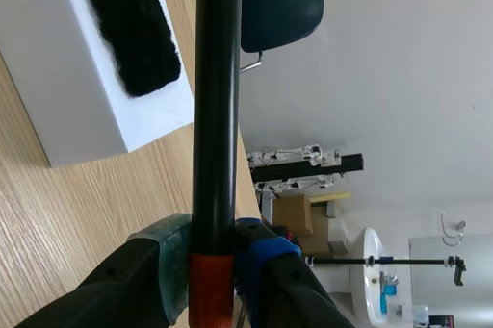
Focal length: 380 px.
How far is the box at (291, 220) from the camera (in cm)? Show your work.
Physical size ≈ 25.3 cm
Edge pixels: (289, 197), (293, 235)
Size in pixels = √((293 − 289)² + (235 − 197)²) = 38 px
Depth = focal length × physical size ÷ size in pixels = 380 × 25.3 ÷ 38 = 253.0 cm
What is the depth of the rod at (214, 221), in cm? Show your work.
Physical size ≈ 1.1 cm
Edge pixels: (192, 221), (233, 222)
Size in pixels = √((233 − 192)² + (222 − 221)²) = 41 px
Depth = focal length × physical size ÷ size in pixels = 380 × 1.1 ÷ 41 = 10.2 cm
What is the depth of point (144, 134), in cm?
28.0
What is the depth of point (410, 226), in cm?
252.5
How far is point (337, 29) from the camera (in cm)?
168.0
